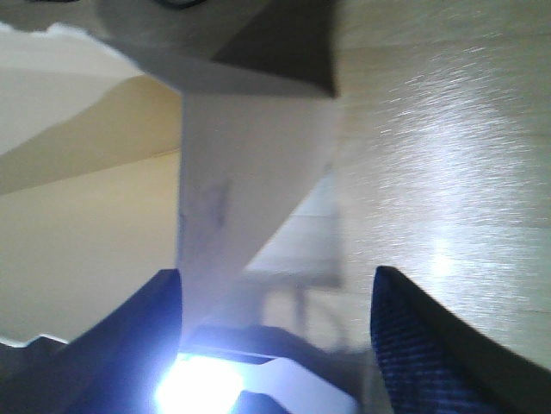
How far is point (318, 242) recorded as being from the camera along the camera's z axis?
696mm

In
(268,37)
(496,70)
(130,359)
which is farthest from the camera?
(268,37)

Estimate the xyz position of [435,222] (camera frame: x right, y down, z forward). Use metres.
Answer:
(0.232, 0.043, 0.629)

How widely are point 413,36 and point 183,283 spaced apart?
1.758 feet

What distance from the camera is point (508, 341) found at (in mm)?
713

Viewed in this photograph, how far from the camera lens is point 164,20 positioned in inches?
28.22

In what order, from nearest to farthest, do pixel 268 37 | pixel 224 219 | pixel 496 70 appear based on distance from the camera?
pixel 224 219 < pixel 496 70 < pixel 268 37

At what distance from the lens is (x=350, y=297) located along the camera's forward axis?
0.698 metres

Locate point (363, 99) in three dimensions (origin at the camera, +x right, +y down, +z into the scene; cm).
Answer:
(12.8, -13.9, 63.0)

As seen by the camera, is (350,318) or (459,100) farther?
(350,318)

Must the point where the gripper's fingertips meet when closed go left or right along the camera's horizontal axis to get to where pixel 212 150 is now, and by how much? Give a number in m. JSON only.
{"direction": "left", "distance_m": 0.028}

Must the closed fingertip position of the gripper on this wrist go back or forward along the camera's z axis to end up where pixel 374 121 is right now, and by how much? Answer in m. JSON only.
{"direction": "forward", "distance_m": 0.508}

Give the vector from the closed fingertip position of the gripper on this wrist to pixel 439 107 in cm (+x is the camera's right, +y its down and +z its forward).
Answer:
(22.6, -15.0, 47.5)

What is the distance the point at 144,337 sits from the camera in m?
0.090

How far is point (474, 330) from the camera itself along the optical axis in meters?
0.083

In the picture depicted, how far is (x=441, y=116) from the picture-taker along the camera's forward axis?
0.597 m

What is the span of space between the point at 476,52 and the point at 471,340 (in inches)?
23.04

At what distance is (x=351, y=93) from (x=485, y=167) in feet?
0.701

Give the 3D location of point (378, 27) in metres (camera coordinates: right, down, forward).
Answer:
(0.144, -0.237, 0.610)

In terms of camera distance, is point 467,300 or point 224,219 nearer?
point 224,219

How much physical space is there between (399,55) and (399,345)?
57.3cm

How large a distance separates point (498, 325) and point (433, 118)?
32.2cm

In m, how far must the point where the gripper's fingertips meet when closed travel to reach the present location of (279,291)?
0.637

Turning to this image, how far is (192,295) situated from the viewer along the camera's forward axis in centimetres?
20.2

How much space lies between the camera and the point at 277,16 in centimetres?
65.4

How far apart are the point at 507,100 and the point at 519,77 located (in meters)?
0.032
